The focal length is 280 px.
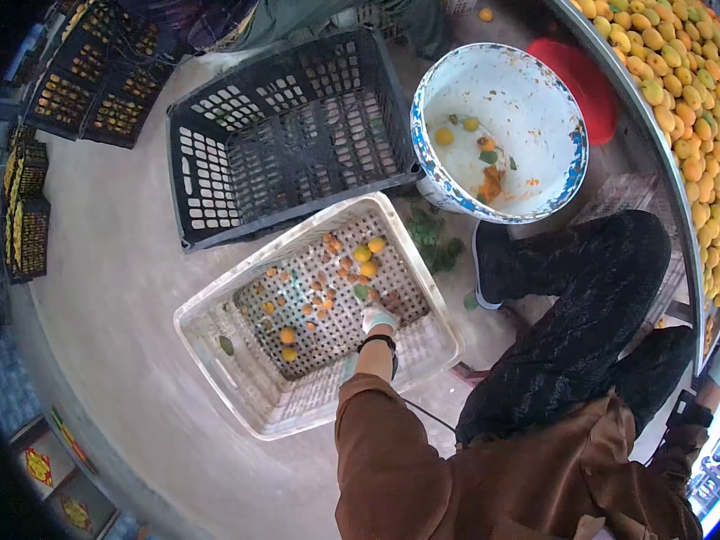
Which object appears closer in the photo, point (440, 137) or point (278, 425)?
point (278, 425)

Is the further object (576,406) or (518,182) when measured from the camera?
(518,182)

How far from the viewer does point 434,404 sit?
78.8cm

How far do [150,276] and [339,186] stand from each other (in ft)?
2.372

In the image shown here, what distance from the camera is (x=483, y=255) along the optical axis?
0.637m

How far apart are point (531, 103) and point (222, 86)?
25.33 inches

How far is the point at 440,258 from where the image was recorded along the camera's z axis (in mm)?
702

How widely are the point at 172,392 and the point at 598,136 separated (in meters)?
1.831

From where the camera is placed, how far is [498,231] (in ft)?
2.009

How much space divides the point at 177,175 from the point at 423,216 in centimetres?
59.4

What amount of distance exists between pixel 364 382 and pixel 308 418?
0.283m

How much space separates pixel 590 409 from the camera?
260mm

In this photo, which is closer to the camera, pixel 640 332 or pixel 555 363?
pixel 555 363

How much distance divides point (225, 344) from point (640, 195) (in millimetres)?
1129

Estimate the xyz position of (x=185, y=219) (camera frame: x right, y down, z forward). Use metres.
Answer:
(-0.366, -0.099, 0.486)

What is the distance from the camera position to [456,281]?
711mm

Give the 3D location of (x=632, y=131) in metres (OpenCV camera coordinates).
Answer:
(0.979, -0.501, 0.527)

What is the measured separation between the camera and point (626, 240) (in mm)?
237

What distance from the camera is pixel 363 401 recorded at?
0.329 metres

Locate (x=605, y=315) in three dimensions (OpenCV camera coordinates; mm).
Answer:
(318, 66, 253)

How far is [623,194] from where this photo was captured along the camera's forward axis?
49.1cm
